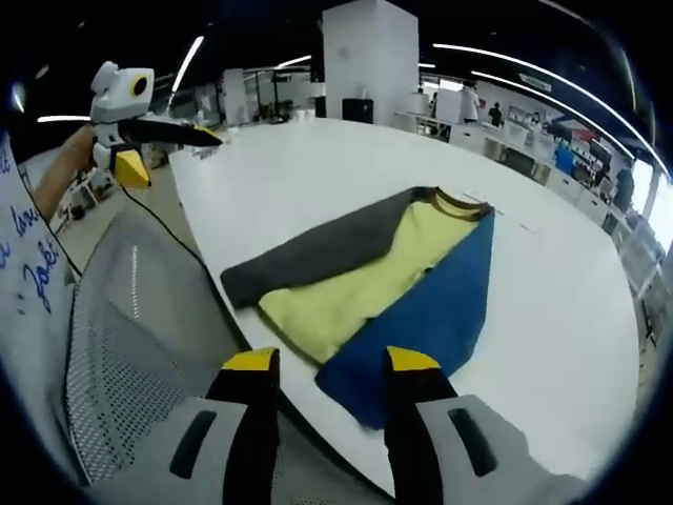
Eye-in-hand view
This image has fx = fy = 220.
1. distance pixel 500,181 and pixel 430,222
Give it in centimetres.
51.1 cm
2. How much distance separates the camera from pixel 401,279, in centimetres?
27.6 cm
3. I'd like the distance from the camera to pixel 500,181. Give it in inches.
23.6 in
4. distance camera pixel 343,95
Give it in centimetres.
263.3 cm
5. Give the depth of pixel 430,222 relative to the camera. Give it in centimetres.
38.3 cm
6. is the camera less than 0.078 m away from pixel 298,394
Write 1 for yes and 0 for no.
0
